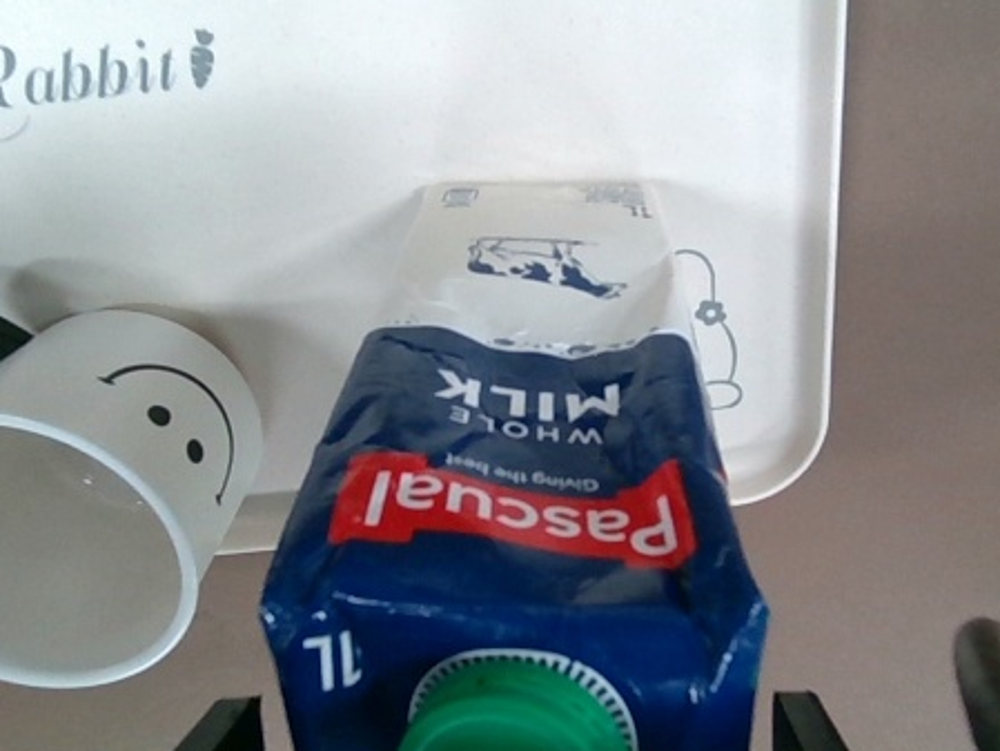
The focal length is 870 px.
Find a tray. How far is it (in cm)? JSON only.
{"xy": [181, 101], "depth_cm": 26.6}
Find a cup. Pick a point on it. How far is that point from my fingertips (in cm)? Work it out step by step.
Where the fingertips would meet: pixel (518, 707), depth ≈ 16.4 cm
Cup: pixel (47, 513), depth ≈ 29.0 cm
Forward = object depth − fingertip depth = 29.0 − 16.4 = 12.6 cm
Right of the fingertips ≈ -16.8 cm
Down from the fingertips ≈ -1.9 cm
Straight-line distance = √(forward² + right² + down²) = √(12.6² + (-16.8)² + (-1.9)²) = 21.1 cm
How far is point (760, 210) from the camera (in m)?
0.289
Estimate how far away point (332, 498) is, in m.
0.135
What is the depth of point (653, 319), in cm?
19.4
